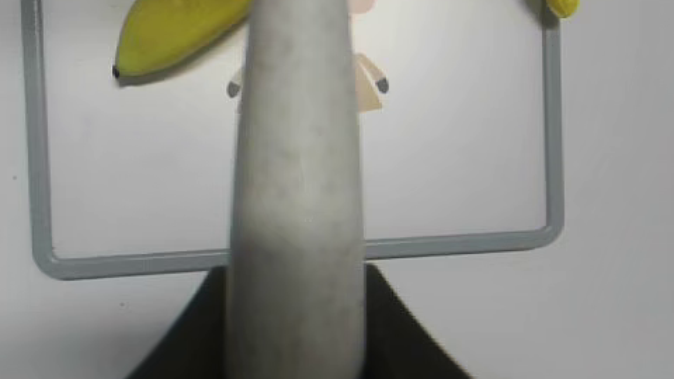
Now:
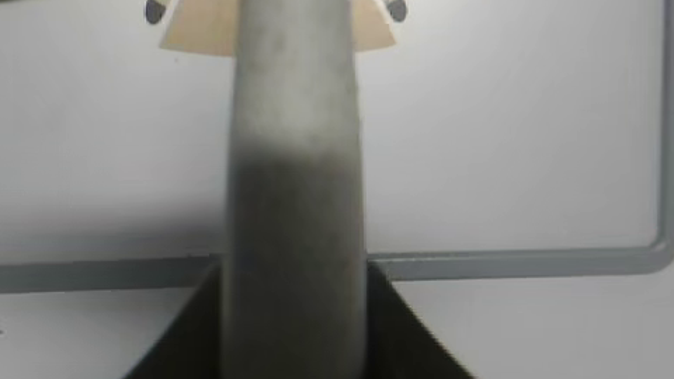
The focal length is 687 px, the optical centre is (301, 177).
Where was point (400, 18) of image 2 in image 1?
[385, 91]
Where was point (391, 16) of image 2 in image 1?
[379, 89]
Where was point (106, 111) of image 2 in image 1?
[201, 152]
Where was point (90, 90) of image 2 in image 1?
[192, 139]
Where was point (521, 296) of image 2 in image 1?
[469, 269]
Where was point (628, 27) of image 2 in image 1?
[523, 95]
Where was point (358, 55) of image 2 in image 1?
[361, 115]
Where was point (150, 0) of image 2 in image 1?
[231, 82]
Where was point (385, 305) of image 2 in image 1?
on the gripper
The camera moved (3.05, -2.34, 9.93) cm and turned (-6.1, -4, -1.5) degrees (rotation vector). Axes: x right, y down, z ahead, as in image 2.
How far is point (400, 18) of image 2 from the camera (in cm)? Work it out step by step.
In image 1: (385, 91)
Lens distortion: small
Without the rotation = (385, 91) rotated by (6.1, 4, 1.5) degrees = (440, 17)
Parallax in x = 440 - 400 = 40 px
Pixels from centre = 440 - 301 = 139 px
Depth = (focal length · move right - pixels from centre · move ahead) / parallax = (687 · 3.05 - 139 · 9.93) / 40 = (2095.35 - 1380.27) / 40 = 715.08 / 40 = 17.9 cm
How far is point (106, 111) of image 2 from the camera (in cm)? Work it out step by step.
In image 1: (201, 152)
Lens distortion: small
Without the rotation = (201, 152) rotated by (6.1, 4, 1.5) degrees = (251, 77)
Parallax in x = 251 - 106 = 145 px
Pixels from centre = 251 - 301 = -50 px
Depth = (focal length · move right - pixels from centre · move ahead) / parallax = (687 · 3.05 - (-50) · 9.93) / 145 = (2095.35 - (-496.5)) / 145 = 2591.85 / 145 = 17.9 cm
